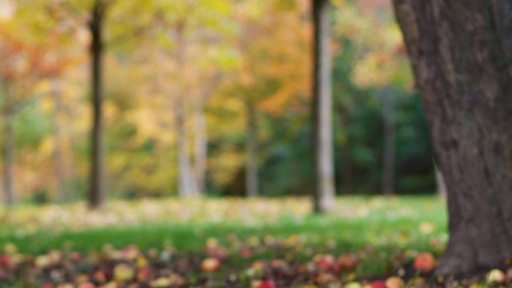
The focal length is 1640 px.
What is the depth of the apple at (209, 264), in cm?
502.2
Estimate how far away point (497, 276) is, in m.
3.966
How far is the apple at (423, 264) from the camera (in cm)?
430.5
